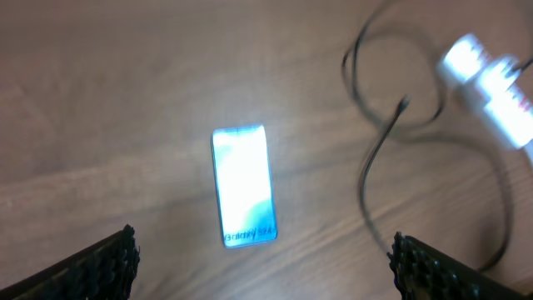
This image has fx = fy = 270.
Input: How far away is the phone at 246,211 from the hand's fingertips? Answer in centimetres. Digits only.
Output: 28.4
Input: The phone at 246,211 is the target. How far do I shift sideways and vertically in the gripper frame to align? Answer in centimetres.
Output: left 2.8, then down 16.7
